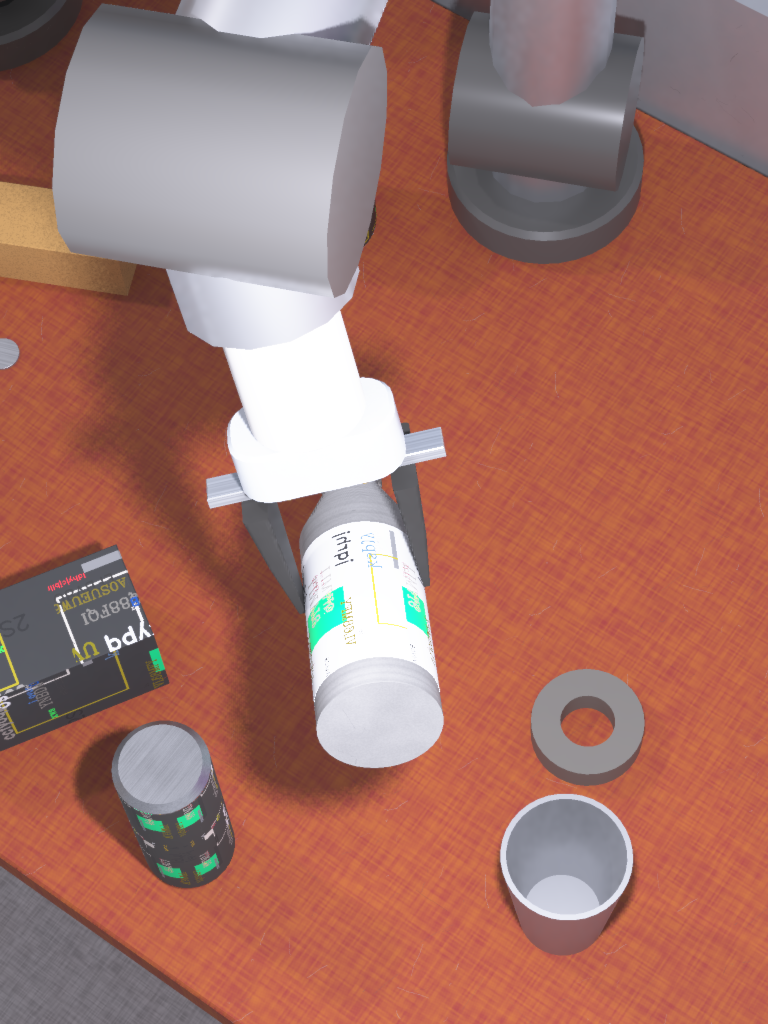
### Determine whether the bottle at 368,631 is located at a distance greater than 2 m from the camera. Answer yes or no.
No.

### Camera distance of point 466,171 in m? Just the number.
1.50

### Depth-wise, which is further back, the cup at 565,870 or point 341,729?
cup at 565,870

